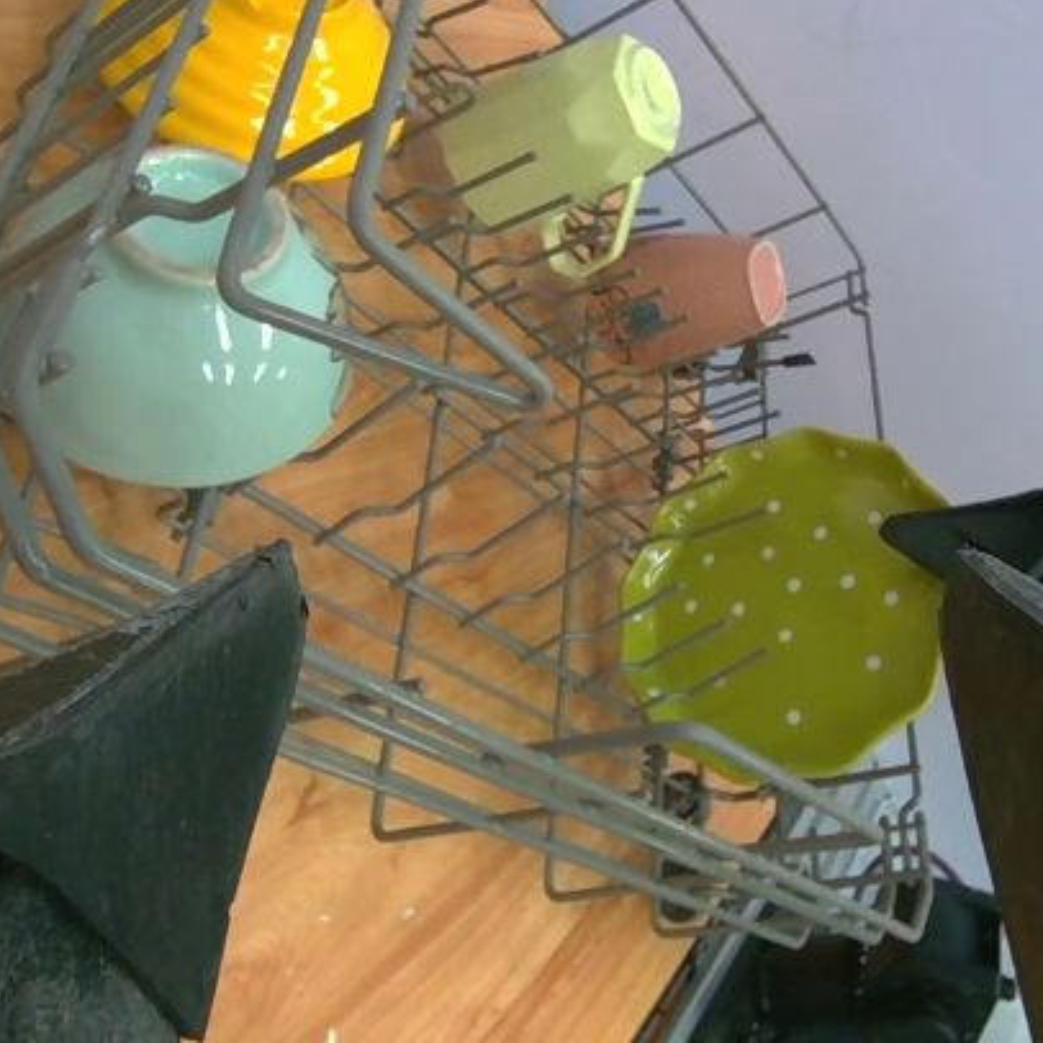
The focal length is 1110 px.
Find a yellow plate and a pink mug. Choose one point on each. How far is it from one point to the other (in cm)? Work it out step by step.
Yellow plate: at (774, 581), depth: about 59.3 cm
Pink mug: at (689, 296), depth: about 65.1 cm
Difference in the image plane: about 16.5 cm
Depth difference = 65.1 - 59.3 = 5.8 cm
Straight-line distance = sqrt(difference in the image plane^2 + depth difference^2) = sqrt(16.5^2 + 5.8^2) = 17.5 cm
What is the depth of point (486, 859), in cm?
51.6
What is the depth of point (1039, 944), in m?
0.11
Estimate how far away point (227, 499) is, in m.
0.45
